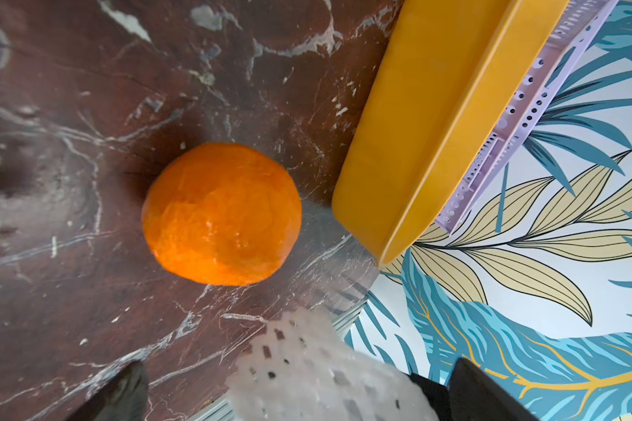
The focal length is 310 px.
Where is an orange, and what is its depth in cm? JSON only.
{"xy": [221, 213], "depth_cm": 10.6}
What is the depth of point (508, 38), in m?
0.268
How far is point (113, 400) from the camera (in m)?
0.076
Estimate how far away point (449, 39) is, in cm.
17.0
